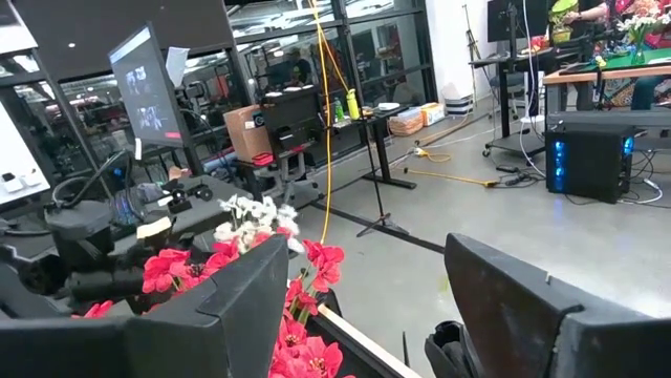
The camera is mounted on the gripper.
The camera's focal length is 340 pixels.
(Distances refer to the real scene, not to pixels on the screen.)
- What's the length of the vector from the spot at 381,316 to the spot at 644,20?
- 2.48 m
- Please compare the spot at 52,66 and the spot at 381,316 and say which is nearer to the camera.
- the spot at 381,316
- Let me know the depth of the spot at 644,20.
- 2.16 m
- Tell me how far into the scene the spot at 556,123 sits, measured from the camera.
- 2.52 m
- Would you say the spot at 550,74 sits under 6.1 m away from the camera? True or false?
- true
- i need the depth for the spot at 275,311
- 0.09 m
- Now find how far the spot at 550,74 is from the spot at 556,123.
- 0.44 m
